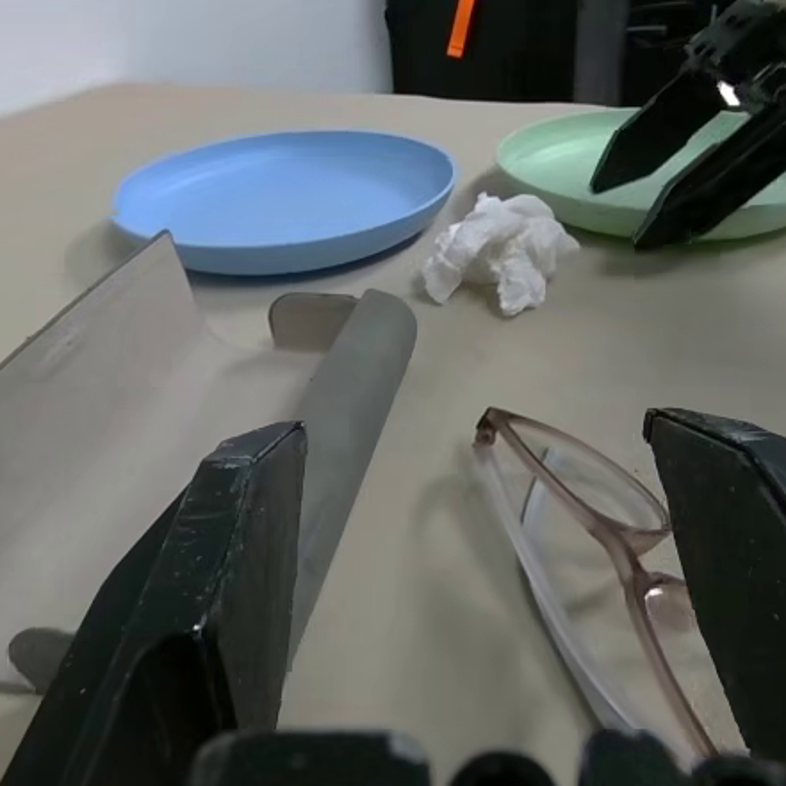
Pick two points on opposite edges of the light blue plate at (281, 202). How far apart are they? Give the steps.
Actual size: about 17.3 cm
Edge pixels: (115, 221), (453, 184)
Apparent size = sqrt((453 - 115)^2 + (221 - 184)^2) = 340 px
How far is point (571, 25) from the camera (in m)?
1.024
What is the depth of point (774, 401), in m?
0.236
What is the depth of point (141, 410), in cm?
23.6
